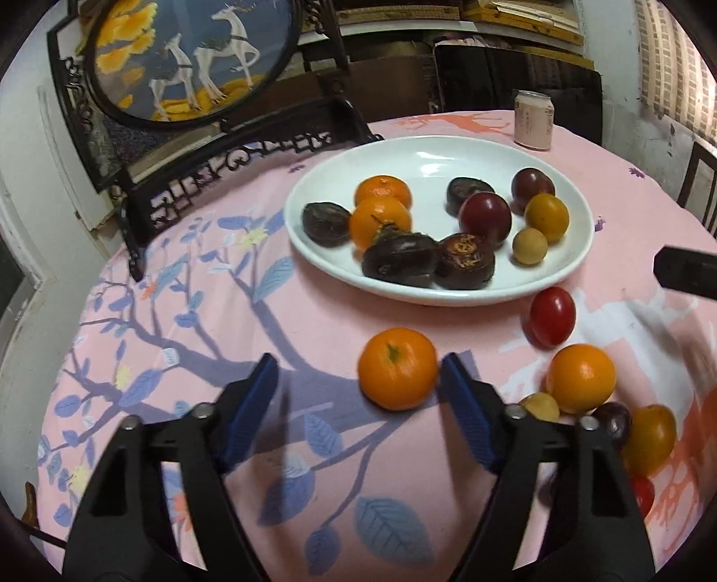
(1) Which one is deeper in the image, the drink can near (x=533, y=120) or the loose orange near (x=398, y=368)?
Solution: the drink can
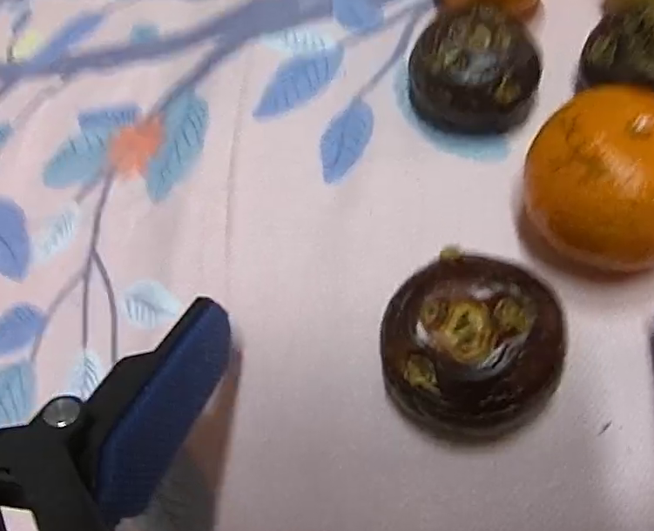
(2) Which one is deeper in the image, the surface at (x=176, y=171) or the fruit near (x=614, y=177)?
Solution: the surface at (x=176, y=171)
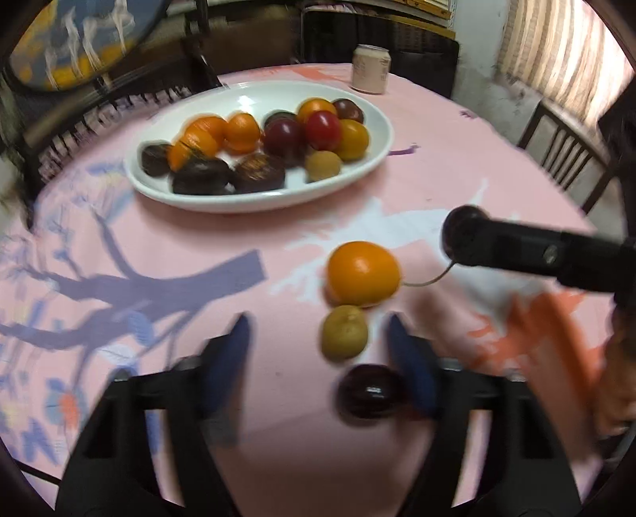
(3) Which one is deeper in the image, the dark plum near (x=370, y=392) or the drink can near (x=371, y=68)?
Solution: the drink can
